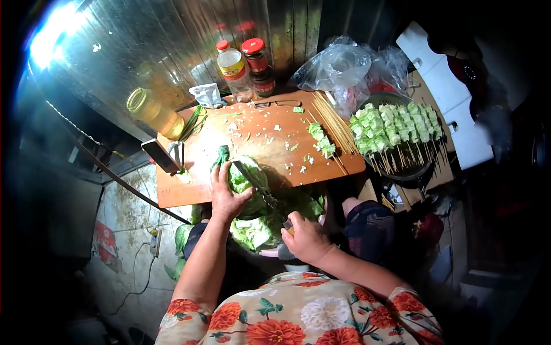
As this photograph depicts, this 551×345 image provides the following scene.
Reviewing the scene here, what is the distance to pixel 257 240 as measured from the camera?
0.610 meters

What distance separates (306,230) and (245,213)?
7.89 inches

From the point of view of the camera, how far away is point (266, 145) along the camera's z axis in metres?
0.585

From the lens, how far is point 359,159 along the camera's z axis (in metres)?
0.556

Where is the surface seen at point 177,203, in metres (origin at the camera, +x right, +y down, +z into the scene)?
(-0.371, 0.140, 0.573)

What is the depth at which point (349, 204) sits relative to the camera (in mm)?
690

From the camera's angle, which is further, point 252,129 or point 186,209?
point 186,209

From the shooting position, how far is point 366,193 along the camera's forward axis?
2.074 ft

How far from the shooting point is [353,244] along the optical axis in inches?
14.24

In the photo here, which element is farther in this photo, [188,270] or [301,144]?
[301,144]

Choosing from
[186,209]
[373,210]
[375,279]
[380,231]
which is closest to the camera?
[375,279]

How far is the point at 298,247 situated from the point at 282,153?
12.88 inches

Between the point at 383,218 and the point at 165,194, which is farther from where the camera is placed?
the point at 165,194

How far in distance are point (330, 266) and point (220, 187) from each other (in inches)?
11.78

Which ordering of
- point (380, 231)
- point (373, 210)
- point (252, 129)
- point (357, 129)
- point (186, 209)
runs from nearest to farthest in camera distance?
point (380, 231), point (373, 210), point (357, 129), point (252, 129), point (186, 209)

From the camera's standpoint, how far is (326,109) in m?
0.594

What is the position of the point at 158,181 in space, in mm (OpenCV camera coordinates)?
(-485, 66, 600)

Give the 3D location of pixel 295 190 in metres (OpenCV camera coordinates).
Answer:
(0.070, 0.096, 0.672)

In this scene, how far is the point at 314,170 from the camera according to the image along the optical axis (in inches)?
22.19

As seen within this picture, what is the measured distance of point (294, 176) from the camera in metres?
0.561

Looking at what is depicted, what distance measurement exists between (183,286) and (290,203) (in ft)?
1.587

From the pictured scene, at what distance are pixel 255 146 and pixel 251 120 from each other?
0.338ft

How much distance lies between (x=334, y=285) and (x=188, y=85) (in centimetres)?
73.2
